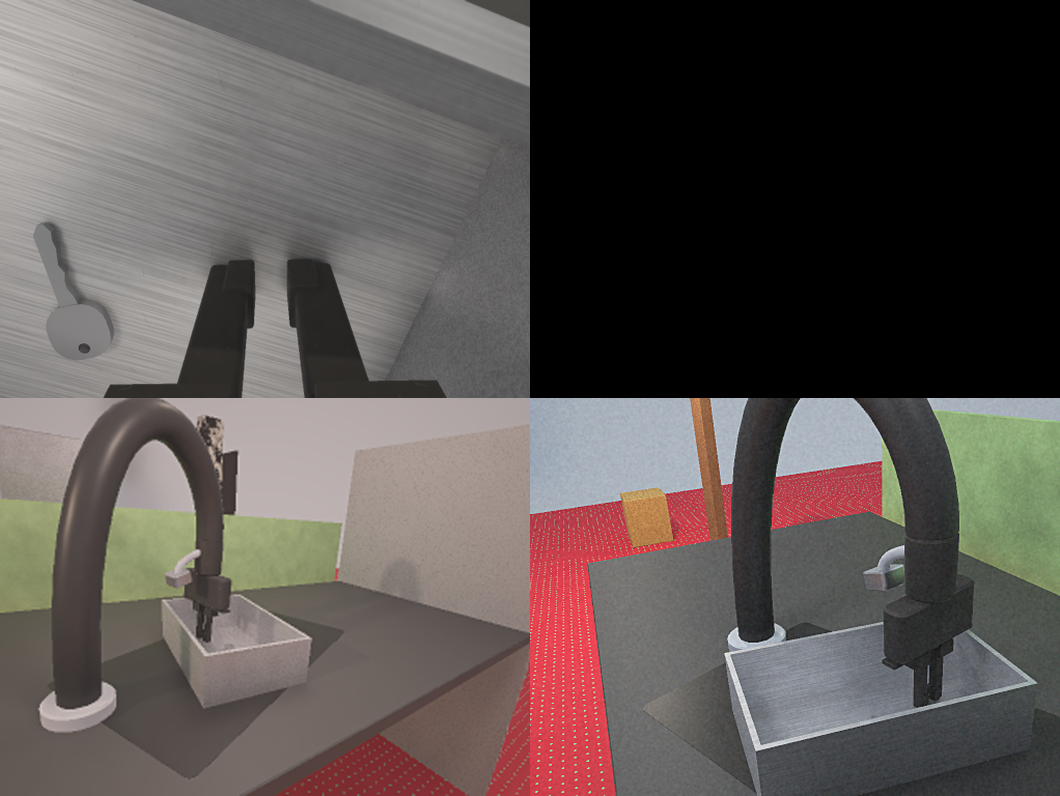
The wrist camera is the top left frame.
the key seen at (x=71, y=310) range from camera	0.14 m
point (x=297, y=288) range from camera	0.13 m
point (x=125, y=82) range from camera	0.13 m
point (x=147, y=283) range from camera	0.15 m
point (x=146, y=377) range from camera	0.16 m
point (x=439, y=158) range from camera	0.14 m
